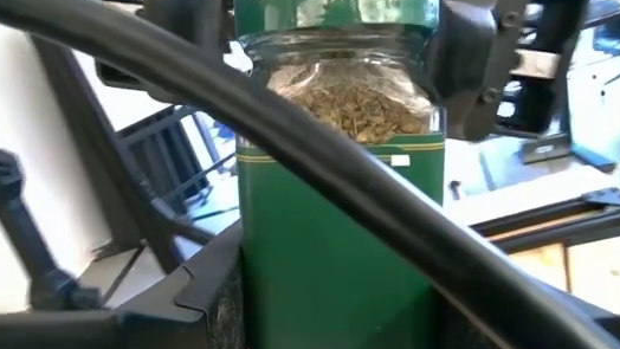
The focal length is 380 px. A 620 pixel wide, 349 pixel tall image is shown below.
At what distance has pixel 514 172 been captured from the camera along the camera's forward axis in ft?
7.516

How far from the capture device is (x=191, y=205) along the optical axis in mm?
3242

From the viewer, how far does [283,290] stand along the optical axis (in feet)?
0.260

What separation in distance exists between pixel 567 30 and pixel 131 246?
11.326 feet

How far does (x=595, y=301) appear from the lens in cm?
50.7

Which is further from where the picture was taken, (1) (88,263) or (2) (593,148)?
(1) (88,263)

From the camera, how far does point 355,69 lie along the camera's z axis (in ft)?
0.246

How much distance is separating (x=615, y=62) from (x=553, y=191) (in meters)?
2.444

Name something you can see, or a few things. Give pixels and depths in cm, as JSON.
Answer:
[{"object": "green-lidded spice jar", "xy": [340, 226], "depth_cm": 7.5}]

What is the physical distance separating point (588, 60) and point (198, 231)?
9.228 feet

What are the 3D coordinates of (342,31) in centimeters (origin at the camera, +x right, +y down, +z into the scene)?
(0.6, -2.7, 7.2)

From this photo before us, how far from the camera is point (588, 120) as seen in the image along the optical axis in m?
2.548

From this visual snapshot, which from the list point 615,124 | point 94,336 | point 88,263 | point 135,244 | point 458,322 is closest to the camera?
point 94,336

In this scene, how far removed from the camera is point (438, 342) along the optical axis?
84 millimetres

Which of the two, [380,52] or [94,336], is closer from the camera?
[94,336]

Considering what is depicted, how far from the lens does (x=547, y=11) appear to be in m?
0.154

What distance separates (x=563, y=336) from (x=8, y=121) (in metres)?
3.100

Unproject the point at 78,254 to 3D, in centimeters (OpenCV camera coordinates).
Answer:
(-174.9, 60.7, 283.1)
